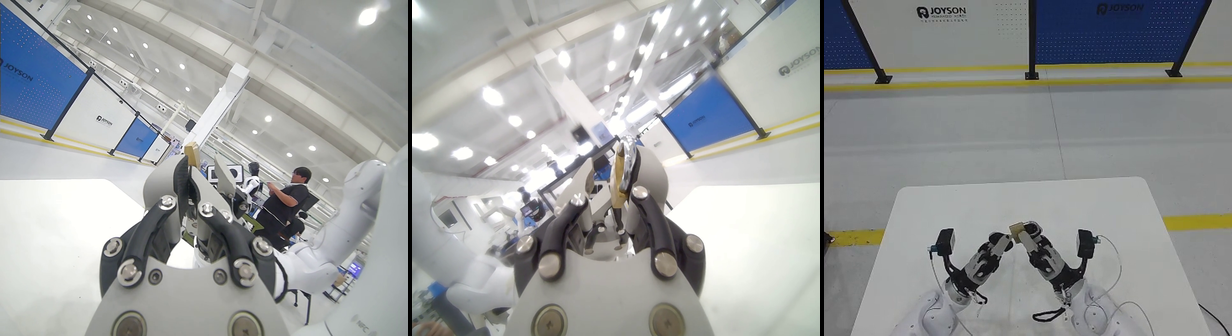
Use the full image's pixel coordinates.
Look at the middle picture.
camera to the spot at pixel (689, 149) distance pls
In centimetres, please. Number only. 329.6
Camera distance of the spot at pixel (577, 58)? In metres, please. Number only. 3.650
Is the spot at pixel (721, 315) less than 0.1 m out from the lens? nope
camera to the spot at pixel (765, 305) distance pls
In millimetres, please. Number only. 196
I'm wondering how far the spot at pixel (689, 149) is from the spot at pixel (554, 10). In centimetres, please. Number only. 392.0
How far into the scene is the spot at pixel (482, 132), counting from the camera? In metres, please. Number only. 3.865
